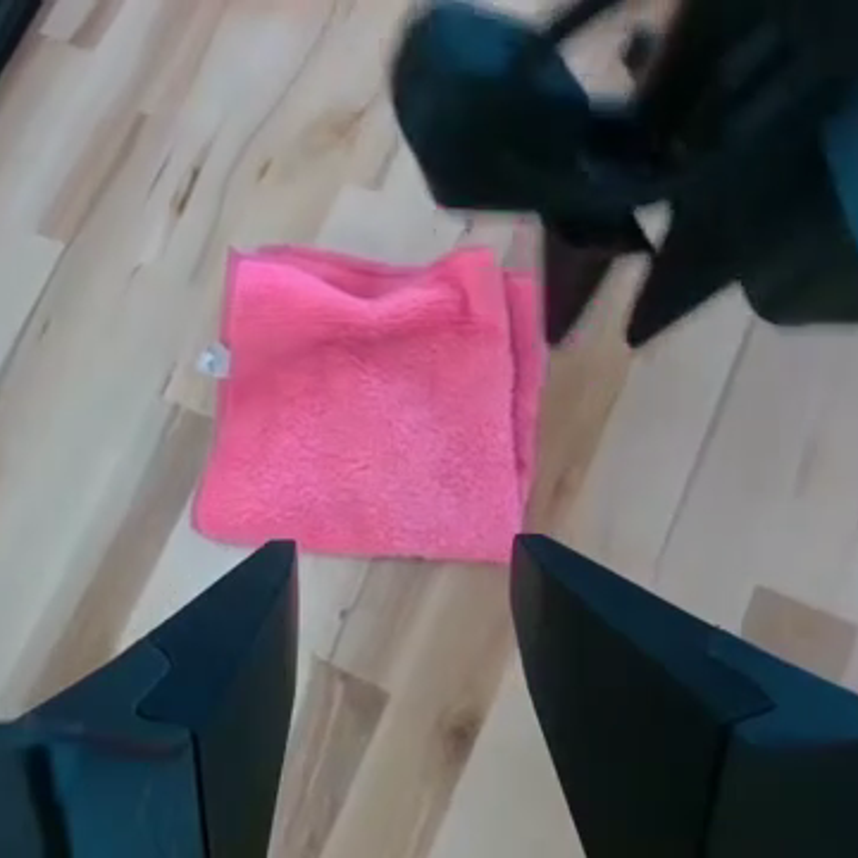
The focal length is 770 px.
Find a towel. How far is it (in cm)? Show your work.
Location: (377, 392)
Endpoints: (221, 382), (534, 414)
Apparent size = √((534 − 221)² + (414 − 382)²) = 315 px
Actual size ≈ 15.6 cm
Depth = focal length × actual size / apparent size = 770 × 15.6 / 315 = 38.1 cm
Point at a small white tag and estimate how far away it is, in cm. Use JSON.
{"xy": [213, 365], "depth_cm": 40.4}
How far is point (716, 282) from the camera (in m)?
0.25
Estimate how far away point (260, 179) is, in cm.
42.7
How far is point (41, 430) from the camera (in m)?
0.41
